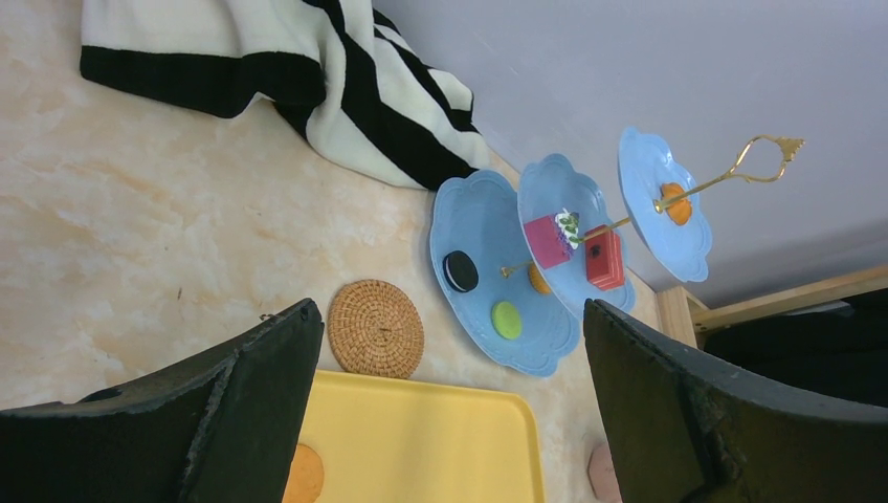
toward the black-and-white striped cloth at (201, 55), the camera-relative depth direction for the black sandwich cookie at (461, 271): closer
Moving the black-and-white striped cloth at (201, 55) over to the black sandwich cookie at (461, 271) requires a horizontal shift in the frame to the right.
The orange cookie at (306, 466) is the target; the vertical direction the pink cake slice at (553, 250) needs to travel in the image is down.
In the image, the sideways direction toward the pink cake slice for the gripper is right.
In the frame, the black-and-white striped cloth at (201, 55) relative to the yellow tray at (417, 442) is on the left.
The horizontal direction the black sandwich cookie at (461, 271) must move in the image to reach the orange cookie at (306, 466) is left.
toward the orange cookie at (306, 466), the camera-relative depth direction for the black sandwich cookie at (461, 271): closer
